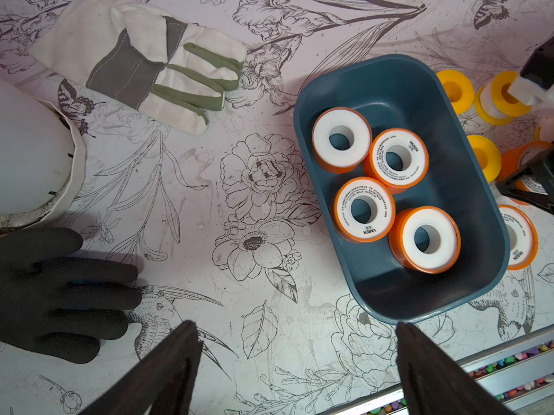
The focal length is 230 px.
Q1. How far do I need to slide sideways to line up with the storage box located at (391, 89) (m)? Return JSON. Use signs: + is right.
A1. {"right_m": 0.116}

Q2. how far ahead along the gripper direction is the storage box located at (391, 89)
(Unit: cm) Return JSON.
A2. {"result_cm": 25.9}

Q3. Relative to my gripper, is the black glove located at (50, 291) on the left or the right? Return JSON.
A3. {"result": "left"}

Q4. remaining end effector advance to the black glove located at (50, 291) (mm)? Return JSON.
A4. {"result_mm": 114}

